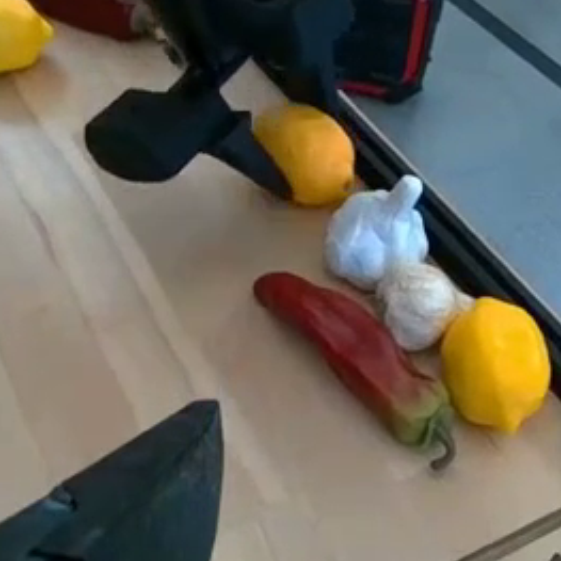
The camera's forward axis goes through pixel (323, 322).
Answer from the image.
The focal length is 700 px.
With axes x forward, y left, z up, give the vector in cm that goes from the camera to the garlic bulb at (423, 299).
[36.0, -5.4, 0.9]

